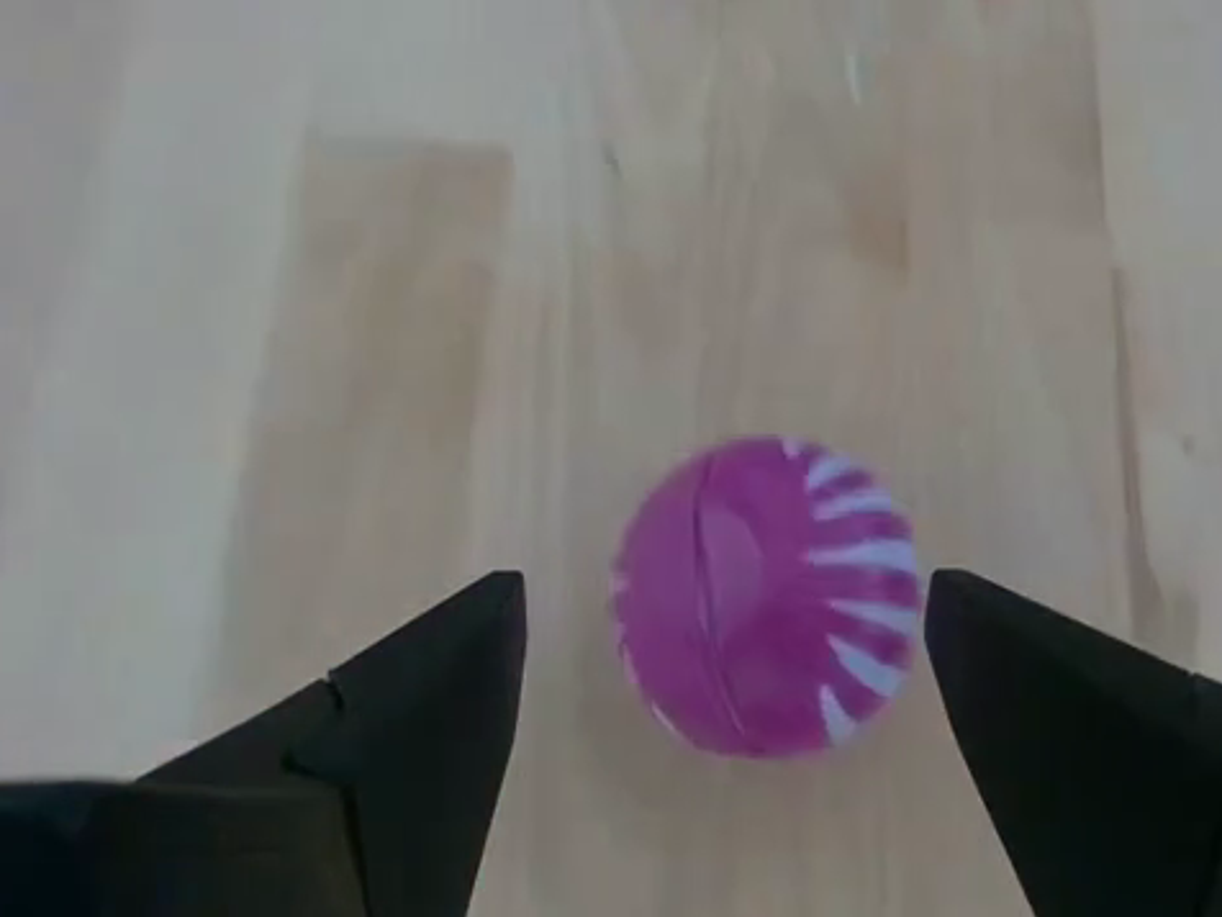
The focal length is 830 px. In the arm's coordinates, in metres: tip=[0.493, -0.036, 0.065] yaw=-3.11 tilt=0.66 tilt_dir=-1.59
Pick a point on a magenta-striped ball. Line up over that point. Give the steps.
Magenta-striped ball: pixel (766, 597)
Going straight down, the gripper lands at: (716, 635)
Offset right in the picture ≈ 0.007 m
Offset up in the picture ≈ 0.005 m
Picture right, in the arm's axes = (cos(yaw), sin(yaw)) = (cos(-3.11), sin(-3.11)) = (-1.000, -0.032)
Picture up, in the arm's axes = (-sin(yaw), cos(yaw)) = (0.032, -1.000)
Move = offset right × picture right + offset up × picture up = 0.007 × (-1.000, -0.032) + 0.005 × (0.032, -1.000) = (-0.007, -0.005) m
Target = tip + move = (0.493, -0.036) + (-0.007, -0.005) = (0.486, -0.041) m
Length of the move = √((-0.007)² + (-0.005)²) = 0.009 m
Lined up before moving (within 0.02 m)? 0.009 < 0.02, so yes
